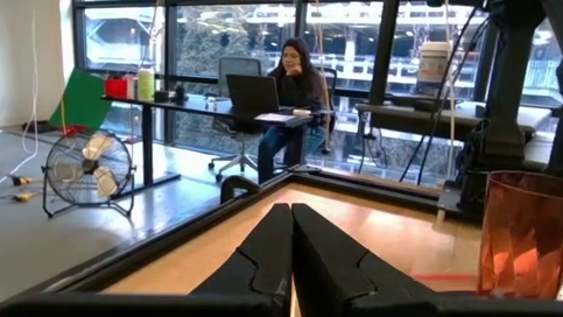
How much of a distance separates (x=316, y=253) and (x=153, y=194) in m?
2.74

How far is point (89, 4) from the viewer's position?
392.0cm

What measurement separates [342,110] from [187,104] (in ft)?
4.62

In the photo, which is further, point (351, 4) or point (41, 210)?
point (351, 4)

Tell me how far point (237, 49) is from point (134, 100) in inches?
59.00

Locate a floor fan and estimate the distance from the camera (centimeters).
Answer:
[91,167], 219.2 centimeters

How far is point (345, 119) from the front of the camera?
3165 mm

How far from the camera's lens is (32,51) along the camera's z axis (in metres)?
3.73

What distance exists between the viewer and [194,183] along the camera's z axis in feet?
9.69

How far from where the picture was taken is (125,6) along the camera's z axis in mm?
3777

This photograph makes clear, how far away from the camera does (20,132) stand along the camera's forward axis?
3785 millimetres

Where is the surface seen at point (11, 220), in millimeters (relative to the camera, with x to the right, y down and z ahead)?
(-1551, 358, 2023)

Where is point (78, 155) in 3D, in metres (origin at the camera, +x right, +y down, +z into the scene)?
(-1.252, -0.018, 2.223)

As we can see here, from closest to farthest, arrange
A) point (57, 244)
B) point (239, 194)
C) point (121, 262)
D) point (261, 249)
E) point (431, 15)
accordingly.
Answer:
1. point (261, 249)
2. point (121, 262)
3. point (239, 194)
4. point (57, 244)
5. point (431, 15)

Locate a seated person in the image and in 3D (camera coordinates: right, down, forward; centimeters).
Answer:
(289, 92), at (4.6, -40.9, 236.0)

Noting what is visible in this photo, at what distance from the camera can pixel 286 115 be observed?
2.05 meters

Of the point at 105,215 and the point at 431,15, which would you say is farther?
the point at 431,15

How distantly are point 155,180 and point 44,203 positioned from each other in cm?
84.5

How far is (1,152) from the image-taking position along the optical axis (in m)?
3.18
